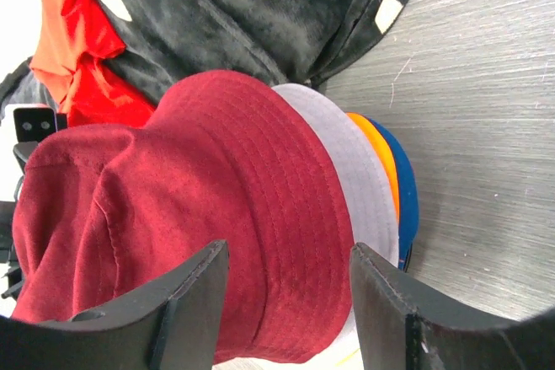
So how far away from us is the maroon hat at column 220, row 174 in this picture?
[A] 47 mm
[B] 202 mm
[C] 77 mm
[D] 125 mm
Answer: B
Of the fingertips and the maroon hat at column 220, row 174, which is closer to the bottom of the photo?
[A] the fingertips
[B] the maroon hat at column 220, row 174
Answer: A
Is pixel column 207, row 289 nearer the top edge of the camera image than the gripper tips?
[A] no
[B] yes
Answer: A
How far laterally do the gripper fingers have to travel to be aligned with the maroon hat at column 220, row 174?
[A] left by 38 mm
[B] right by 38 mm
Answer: A
